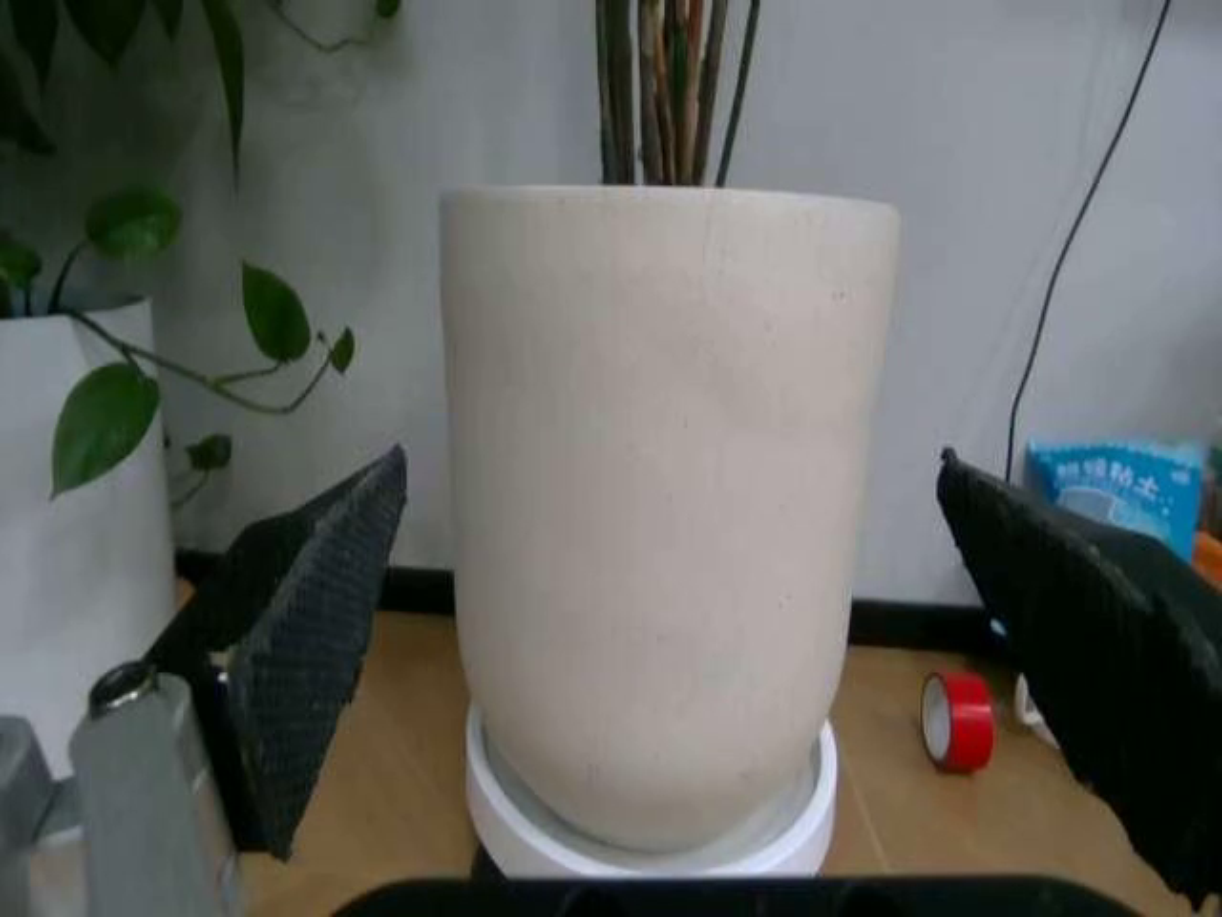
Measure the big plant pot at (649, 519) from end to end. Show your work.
Real size: about 33.9 cm
Edge pixels: (454, 517), (857, 523)
Size in the image = sqrt((857 - 454)^2 + (523 - 517)^2) = 403 px
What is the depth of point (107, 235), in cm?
56.8
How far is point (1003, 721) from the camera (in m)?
0.860
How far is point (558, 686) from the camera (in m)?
0.488
